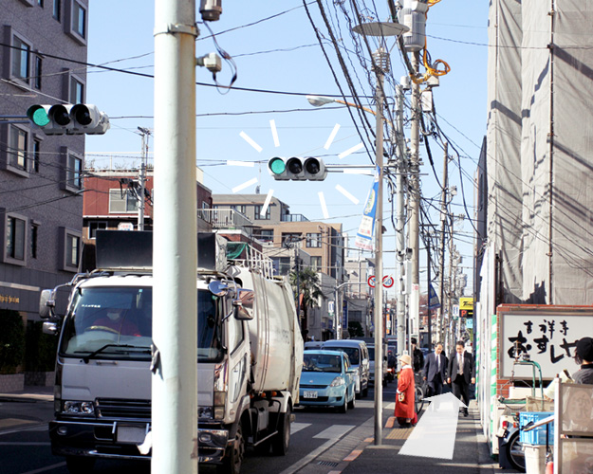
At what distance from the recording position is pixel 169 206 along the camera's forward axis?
5074mm

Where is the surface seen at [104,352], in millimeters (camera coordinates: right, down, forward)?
(-2295, 1380, 10234)

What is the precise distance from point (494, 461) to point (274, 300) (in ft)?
14.1

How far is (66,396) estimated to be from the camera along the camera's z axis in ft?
33.5

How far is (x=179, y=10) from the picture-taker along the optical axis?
17.2 feet

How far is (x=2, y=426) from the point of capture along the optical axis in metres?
17.8

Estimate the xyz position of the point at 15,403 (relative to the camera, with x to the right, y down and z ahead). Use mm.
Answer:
(-8184, 4852, 24906)

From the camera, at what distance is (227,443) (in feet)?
33.3

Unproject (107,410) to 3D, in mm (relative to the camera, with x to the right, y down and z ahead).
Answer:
(-2228, 2043, 10086)

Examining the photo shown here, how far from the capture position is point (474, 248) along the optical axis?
4794 cm

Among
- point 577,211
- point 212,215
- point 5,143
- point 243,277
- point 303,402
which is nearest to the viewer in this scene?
point 243,277

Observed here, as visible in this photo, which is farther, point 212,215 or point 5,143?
point 212,215

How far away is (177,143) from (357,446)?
11289mm

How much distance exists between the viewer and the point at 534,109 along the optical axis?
21.0m

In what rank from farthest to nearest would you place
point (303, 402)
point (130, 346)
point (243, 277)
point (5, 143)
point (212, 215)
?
point (212, 215), point (5, 143), point (303, 402), point (243, 277), point (130, 346)

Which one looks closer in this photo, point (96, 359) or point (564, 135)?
point (96, 359)

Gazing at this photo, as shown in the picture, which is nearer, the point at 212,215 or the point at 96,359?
the point at 96,359

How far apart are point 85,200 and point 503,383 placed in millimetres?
48576

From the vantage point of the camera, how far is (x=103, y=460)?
1316cm

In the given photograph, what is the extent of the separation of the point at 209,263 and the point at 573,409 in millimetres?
4722

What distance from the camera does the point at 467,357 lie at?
21625 mm

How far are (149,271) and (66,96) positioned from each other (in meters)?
28.5

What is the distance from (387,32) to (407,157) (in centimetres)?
1200
